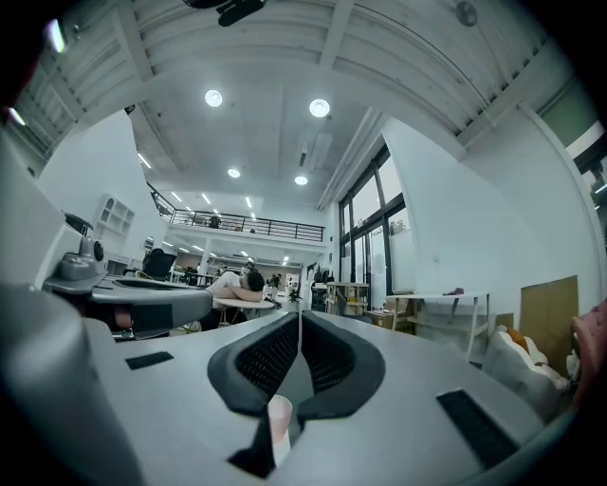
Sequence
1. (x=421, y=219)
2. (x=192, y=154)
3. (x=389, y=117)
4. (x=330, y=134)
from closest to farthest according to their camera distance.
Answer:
(x=421, y=219)
(x=389, y=117)
(x=330, y=134)
(x=192, y=154)

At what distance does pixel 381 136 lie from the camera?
9.368ft

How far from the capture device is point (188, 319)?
0.09m

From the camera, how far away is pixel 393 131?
7.832 feet

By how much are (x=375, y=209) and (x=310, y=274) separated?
3628 millimetres

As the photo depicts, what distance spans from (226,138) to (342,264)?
6130mm

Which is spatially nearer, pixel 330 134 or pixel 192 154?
pixel 330 134

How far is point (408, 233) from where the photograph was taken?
2437 mm

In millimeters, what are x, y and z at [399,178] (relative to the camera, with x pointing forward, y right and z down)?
(2337, 1872, -1185)

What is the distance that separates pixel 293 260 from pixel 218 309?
5.20 m

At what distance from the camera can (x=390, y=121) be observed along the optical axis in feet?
7.97

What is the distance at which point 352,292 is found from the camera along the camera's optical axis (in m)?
2.06

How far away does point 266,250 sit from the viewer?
6012mm

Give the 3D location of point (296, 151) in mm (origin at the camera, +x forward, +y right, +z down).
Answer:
(4618, -234, -3162)

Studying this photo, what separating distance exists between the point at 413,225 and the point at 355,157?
9.687 ft

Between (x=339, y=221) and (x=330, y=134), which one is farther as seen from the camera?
(x=339, y=221)

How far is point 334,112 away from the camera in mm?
3111

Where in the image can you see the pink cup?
[278,423]
